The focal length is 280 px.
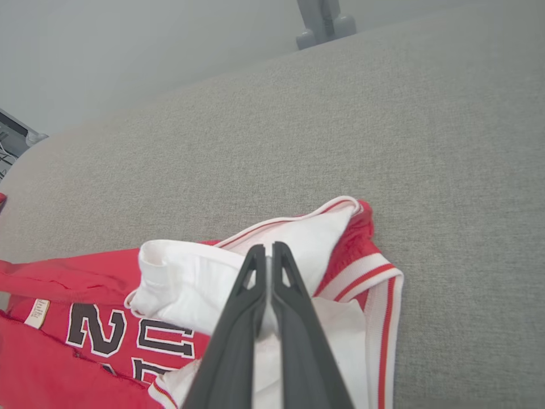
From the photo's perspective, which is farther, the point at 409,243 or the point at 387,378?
the point at 409,243

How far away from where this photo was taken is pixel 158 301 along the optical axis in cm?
14.1

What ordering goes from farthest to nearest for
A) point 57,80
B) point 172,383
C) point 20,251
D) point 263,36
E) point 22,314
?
1. point 57,80
2. point 263,36
3. point 20,251
4. point 22,314
5. point 172,383

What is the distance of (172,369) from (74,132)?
493 mm

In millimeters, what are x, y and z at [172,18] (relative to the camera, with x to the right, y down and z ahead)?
(-204, -382, 563)

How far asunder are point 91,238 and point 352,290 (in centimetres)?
28.0

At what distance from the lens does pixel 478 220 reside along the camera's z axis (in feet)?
0.547

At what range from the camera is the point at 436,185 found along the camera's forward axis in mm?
186

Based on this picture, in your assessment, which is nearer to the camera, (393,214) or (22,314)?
(393,214)

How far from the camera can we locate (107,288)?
0.690ft

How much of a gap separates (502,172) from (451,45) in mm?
146

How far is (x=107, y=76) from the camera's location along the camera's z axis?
710mm

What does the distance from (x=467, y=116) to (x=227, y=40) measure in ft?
1.765

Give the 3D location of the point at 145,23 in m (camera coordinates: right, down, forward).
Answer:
(-0.269, -0.382, 0.577)

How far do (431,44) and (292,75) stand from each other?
138 millimetres

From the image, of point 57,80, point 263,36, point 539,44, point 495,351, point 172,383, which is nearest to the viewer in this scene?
point 495,351

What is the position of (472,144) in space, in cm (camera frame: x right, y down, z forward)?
(13.6, -4.1, 19.2)

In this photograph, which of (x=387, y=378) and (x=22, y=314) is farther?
(x=22, y=314)

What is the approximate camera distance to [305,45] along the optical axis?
1.934 ft

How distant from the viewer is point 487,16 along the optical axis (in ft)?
0.843

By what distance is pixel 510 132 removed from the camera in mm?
187

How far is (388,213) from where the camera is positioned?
188mm

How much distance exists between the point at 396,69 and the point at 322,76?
71mm
